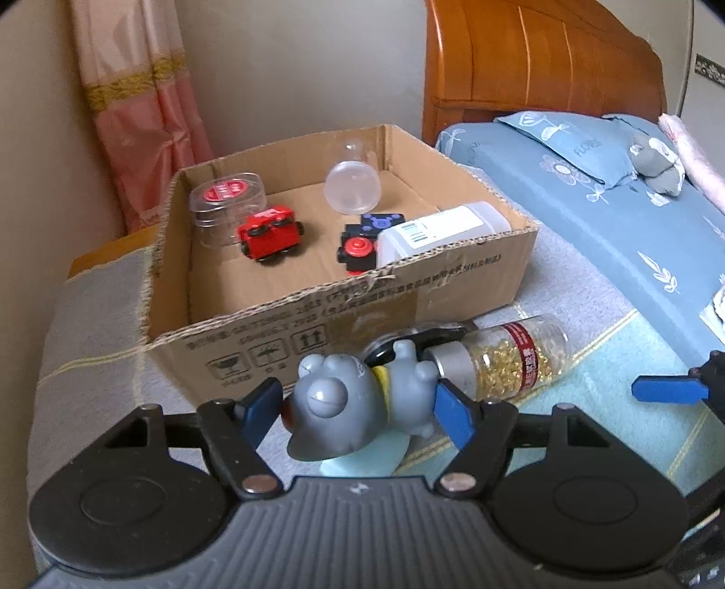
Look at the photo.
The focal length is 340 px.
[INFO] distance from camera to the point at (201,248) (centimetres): 30
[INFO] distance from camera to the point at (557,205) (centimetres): 60
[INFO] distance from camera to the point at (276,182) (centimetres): 36
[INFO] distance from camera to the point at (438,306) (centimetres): 21
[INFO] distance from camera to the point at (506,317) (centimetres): 25
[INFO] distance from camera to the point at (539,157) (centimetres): 76
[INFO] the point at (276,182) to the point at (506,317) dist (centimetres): 28
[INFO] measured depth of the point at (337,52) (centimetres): 81
